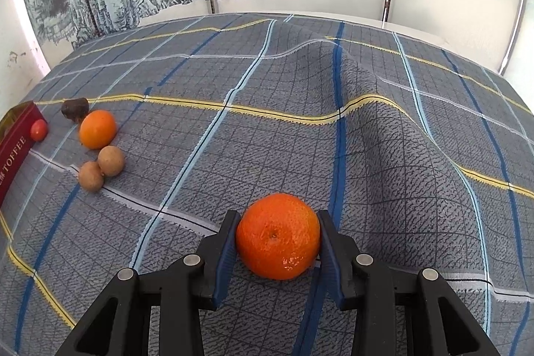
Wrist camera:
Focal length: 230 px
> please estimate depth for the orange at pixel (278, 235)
9.3 cm
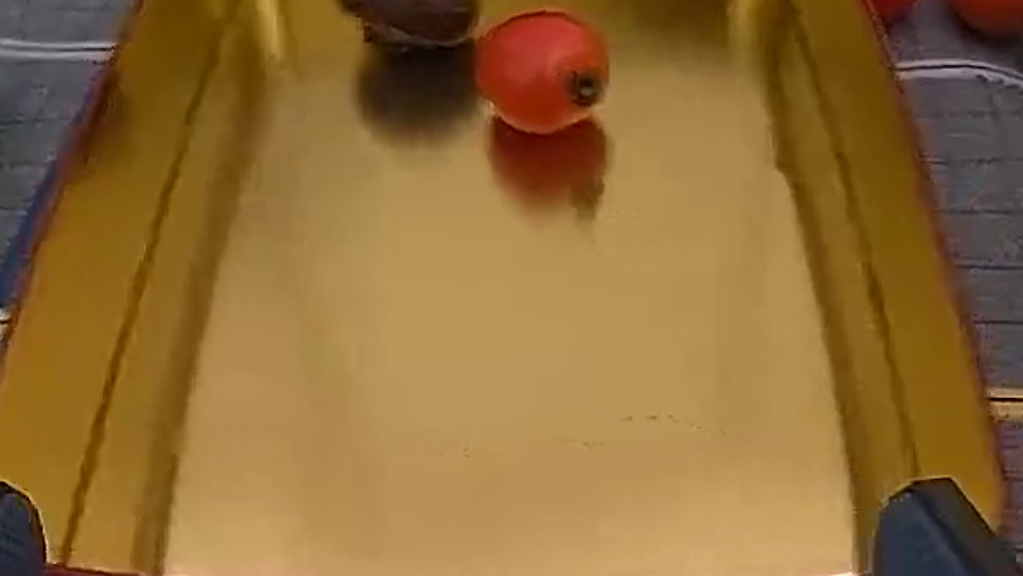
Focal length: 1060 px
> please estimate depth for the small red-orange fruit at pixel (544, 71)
25.8 cm
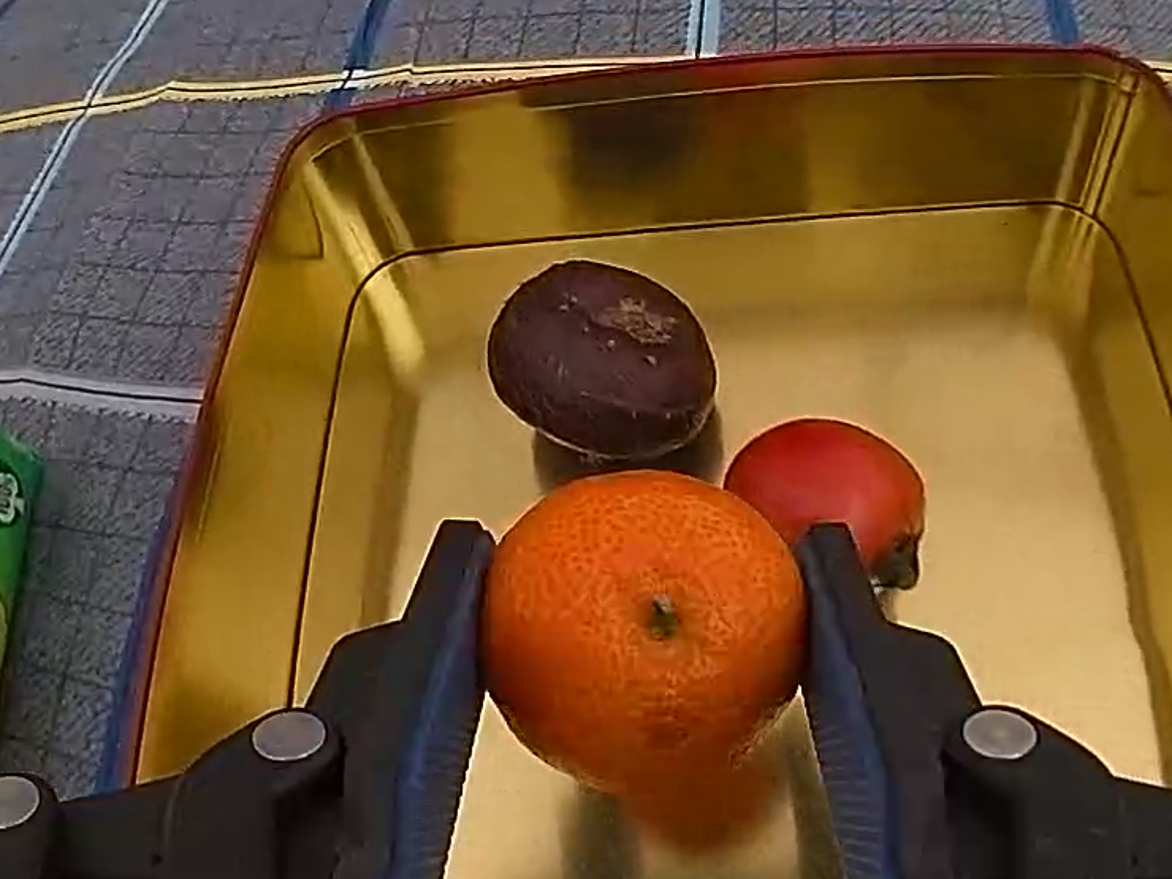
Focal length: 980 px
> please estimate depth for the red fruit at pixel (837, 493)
14.8 cm
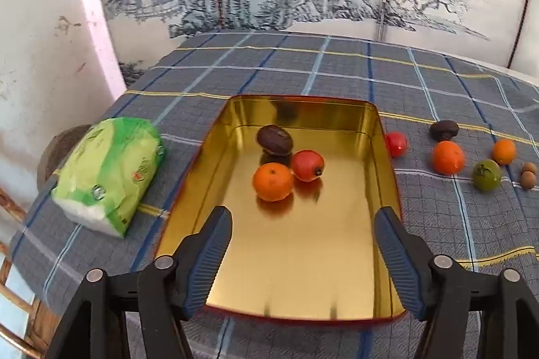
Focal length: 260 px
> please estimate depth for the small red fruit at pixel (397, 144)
27.8 cm
